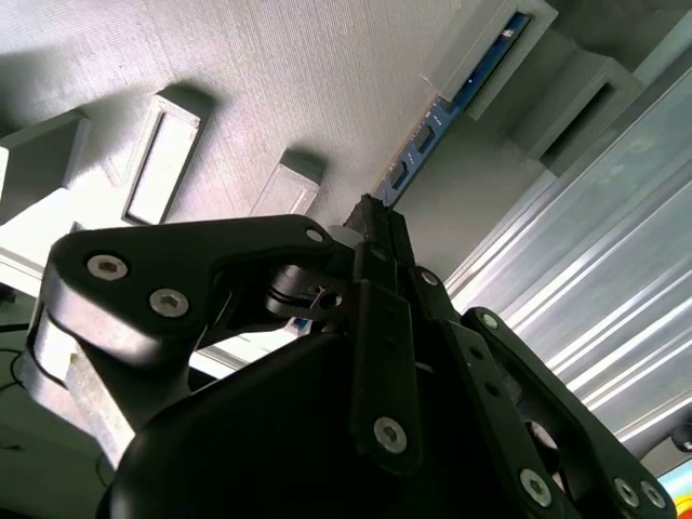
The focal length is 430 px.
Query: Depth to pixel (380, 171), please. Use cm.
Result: Around 16.8 cm.
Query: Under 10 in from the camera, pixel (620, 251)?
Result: Yes
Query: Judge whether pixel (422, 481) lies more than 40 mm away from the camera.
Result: Yes
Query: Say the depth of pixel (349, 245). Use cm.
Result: I'd say 12.9 cm.
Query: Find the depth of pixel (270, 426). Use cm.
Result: Approximately 6.6 cm.
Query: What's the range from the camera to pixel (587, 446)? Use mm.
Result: 91 mm or so.
